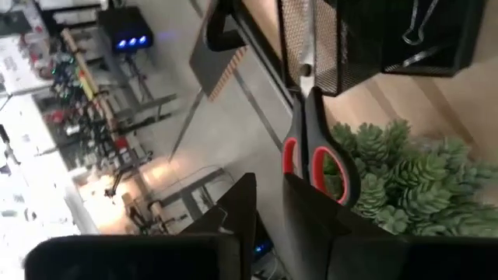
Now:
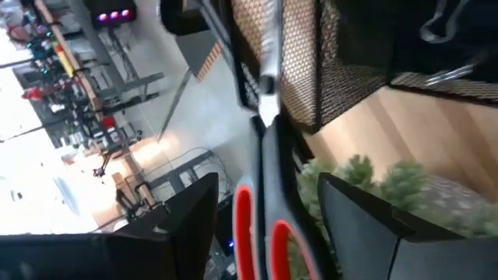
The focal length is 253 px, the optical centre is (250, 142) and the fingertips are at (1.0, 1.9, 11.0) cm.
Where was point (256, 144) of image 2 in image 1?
[299, 109]
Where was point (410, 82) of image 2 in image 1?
[397, 69]
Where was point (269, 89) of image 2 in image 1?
[307, 73]
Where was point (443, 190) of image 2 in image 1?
[425, 143]
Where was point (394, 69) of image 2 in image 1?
[385, 64]
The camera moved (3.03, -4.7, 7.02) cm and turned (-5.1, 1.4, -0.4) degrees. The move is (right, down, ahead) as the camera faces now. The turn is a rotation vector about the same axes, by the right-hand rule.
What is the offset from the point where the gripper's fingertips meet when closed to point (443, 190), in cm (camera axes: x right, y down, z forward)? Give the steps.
Same point in image 1: (425, 143)
Lens distortion: small
Without the rotation = (425, 143) rotated by (5.1, -1.4, 0.4) degrees = (417, 122)
Disparity in y = 122 − 190 = -68 px
Pixels from centre = 122 − 142 = -20 px
Depth = (focal length × move down − pixels from centre × move ahead) / disparity = (253 × (-4.7) − (-20) × 7.02) / (-68) = (-1189.1 − (-140.4)) / (-68) = -1048.7 / (-68) = 15.4 cm
Right of the camera ≈ 11.9 cm
Down from the camera ≈ 3.0 cm
From the fingertips = (right, down, depth) − fingertips = (11.9, 3.0, 15.4) − (1.0, 1.9, 11.0) = (10.9, 1.1, 4.4) cm
Is that point where the fingertips would close? no
